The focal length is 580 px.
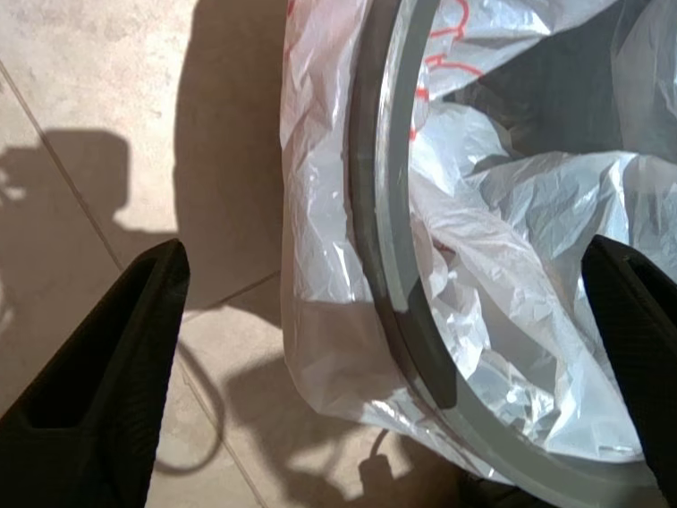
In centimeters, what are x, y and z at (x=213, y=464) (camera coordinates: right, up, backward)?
(-10.4, -17.2, -46.0)

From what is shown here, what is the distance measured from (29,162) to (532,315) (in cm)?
33.9

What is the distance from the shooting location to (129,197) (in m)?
0.41

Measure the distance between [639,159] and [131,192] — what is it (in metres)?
0.32

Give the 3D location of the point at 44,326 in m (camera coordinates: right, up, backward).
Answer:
(-0.212, -0.052, -0.405)

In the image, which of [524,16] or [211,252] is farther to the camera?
[211,252]

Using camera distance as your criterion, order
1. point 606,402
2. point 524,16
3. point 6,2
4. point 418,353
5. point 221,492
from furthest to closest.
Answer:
point 221,492
point 6,2
point 524,16
point 606,402
point 418,353

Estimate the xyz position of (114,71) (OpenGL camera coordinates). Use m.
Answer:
(-0.152, 0.122, -0.389)

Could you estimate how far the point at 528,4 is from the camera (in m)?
0.24

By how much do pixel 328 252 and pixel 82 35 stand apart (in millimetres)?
309

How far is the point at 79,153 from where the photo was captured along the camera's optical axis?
1.284 feet

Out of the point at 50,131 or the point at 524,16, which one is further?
the point at 50,131

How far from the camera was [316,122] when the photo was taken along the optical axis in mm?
162

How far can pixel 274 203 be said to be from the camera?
43.6 centimetres

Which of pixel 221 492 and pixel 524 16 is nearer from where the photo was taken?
pixel 524 16

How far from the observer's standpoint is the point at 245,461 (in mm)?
468

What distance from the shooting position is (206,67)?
15.94 inches

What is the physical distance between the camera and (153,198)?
410mm

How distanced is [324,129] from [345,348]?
63 mm

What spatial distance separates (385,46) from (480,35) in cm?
11.8

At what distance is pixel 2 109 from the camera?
375mm

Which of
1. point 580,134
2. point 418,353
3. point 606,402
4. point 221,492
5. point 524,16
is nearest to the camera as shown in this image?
point 418,353

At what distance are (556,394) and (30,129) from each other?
36.0 centimetres
